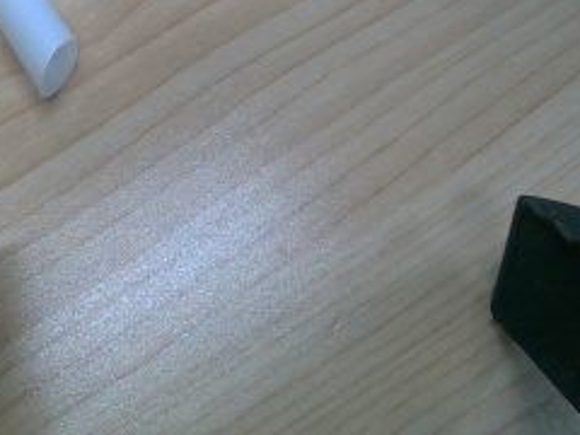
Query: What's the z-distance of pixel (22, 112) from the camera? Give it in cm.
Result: 10.5 cm.
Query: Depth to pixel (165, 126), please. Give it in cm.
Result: 11.0 cm.
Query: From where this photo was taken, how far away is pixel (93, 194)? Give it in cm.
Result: 10.1 cm.
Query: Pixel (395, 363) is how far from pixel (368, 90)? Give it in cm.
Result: 5.9 cm.
